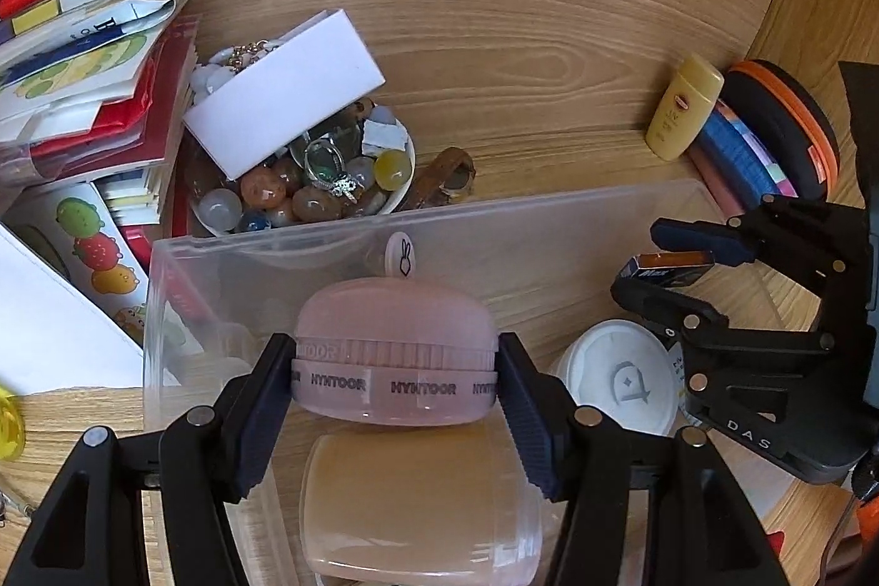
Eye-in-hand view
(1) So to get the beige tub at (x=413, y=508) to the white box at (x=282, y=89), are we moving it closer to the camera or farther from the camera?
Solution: farther
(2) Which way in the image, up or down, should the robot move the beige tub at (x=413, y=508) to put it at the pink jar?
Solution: up
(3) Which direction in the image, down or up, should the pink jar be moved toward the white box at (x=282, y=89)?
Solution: up
